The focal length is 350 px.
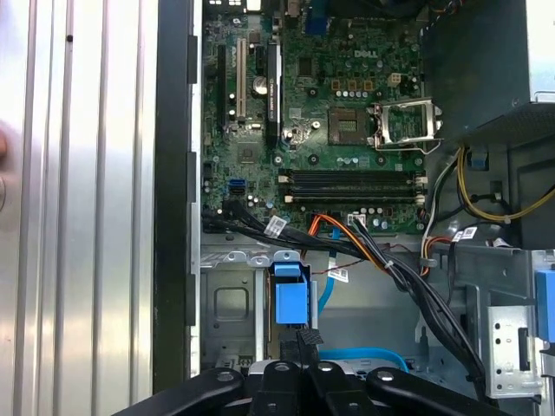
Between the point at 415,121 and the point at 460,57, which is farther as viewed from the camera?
the point at 415,121

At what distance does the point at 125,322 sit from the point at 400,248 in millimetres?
312

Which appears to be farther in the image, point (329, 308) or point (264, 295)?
point (329, 308)

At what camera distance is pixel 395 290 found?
0.391 meters

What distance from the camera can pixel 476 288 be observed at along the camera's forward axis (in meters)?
0.291

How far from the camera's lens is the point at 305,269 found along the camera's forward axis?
0.240 meters

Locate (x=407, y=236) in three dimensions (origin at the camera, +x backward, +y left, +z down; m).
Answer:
(-0.385, -0.147, 0.026)

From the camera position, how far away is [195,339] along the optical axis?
0.690 feet

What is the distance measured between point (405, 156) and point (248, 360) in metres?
0.280

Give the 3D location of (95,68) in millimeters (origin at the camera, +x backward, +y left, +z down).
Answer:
(-384, 204, -163)

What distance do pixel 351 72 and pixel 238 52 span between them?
12.7 cm

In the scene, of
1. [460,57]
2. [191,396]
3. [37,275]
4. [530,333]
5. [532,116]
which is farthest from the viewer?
[37,275]

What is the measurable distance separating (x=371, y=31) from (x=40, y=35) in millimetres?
375

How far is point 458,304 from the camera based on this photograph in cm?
31.2

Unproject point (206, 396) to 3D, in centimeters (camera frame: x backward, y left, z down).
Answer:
(-9.7, 2.0, 5.2)

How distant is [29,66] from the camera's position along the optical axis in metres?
0.380

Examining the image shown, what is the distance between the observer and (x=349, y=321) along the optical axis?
38.5cm

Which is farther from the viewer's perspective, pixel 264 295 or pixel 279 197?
pixel 279 197

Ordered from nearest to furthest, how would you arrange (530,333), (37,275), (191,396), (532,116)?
1. (191,396)
2. (530,333)
3. (532,116)
4. (37,275)

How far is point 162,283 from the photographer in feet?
0.668

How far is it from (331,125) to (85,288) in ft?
1.052

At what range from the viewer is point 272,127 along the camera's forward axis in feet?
1.002

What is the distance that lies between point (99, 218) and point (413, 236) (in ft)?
1.142
